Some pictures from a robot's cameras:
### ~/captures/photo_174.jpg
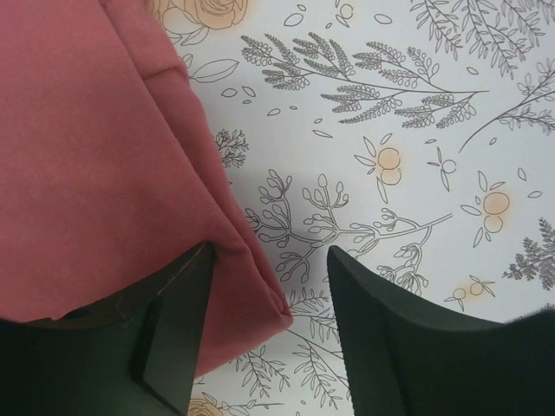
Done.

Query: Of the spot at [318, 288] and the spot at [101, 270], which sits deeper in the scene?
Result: the spot at [318, 288]
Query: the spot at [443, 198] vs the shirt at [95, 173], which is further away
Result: the spot at [443, 198]
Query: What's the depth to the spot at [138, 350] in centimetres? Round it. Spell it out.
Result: seven centimetres
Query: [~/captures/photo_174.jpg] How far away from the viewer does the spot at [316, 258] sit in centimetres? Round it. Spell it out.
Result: sixteen centimetres
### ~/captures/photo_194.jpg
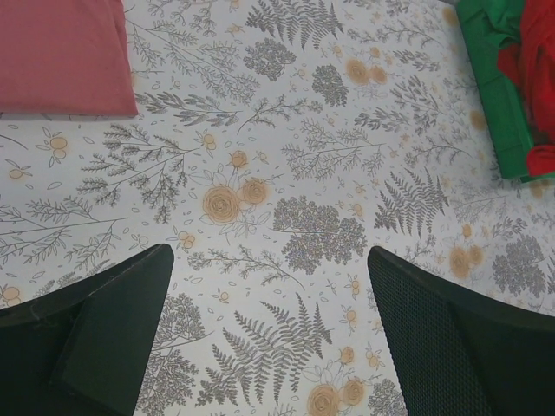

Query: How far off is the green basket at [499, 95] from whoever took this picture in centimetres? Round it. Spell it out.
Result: fifty-seven centimetres
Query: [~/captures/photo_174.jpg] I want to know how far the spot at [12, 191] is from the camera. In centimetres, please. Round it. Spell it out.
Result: fourteen centimetres
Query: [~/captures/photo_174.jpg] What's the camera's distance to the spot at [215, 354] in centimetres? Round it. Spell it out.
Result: fifteen centimetres
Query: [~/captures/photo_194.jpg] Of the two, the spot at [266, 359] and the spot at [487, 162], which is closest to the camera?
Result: the spot at [266, 359]
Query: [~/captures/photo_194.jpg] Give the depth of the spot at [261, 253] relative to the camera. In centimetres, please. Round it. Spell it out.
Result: thirty-six centimetres
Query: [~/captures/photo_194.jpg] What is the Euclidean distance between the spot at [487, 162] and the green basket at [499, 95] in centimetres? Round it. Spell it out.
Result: eleven centimetres
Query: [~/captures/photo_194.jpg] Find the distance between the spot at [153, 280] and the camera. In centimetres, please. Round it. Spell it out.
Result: thirteen centimetres
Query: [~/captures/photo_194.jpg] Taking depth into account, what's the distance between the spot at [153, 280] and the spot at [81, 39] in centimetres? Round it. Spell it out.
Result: twenty-nine centimetres
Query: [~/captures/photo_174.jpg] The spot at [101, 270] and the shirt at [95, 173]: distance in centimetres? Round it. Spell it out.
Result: four centimetres
